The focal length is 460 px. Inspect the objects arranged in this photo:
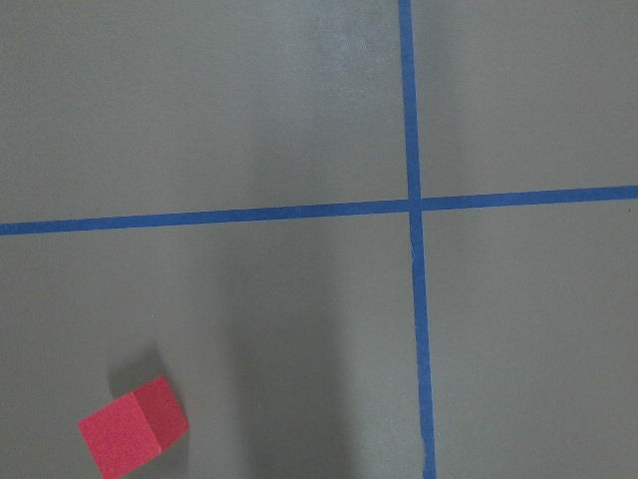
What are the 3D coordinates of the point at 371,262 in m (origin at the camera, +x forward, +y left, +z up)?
(0.370, -0.042, -0.020)

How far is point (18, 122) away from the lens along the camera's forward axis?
405mm

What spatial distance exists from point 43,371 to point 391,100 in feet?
1.23

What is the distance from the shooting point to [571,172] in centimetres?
35.6

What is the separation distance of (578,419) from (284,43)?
1.241ft

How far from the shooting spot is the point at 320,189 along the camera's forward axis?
1.233ft

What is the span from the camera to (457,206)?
364mm

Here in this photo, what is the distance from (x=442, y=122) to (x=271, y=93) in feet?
0.46

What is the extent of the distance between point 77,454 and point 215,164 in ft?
0.90

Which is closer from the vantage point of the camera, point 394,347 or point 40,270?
point 394,347

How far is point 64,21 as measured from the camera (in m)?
0.40

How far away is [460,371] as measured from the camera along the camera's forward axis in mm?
361

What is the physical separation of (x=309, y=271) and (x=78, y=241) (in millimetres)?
203

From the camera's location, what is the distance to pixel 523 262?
1.175ft

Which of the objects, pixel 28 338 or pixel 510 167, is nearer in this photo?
pixel 510 167

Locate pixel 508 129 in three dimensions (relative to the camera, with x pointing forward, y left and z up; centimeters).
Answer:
(36.2, -14.9, 8.5)

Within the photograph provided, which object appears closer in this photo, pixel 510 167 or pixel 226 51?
pixel 510 167

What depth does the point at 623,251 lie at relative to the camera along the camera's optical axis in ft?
1.15

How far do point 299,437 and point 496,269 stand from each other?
20.7 centimetres

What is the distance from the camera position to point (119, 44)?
1.304 ft

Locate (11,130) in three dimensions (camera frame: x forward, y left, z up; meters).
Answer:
(0.406, 0.273, 0.095)
